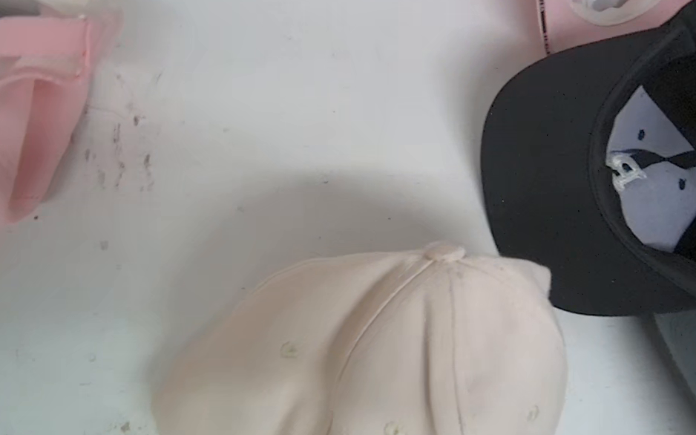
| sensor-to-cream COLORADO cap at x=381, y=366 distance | 20.3 cm |
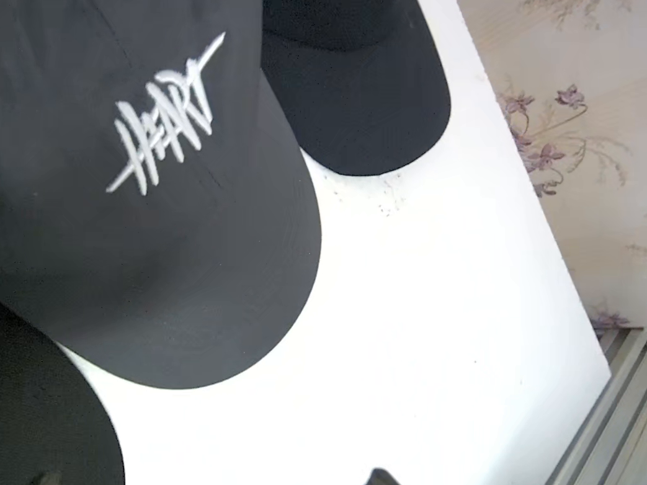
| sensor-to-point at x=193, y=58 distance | 15.8 cm |
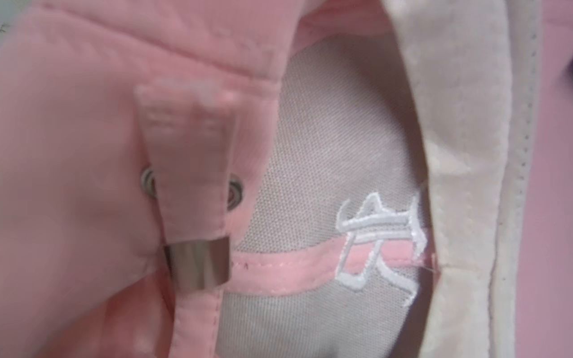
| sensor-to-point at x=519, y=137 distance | 10.2 cm |
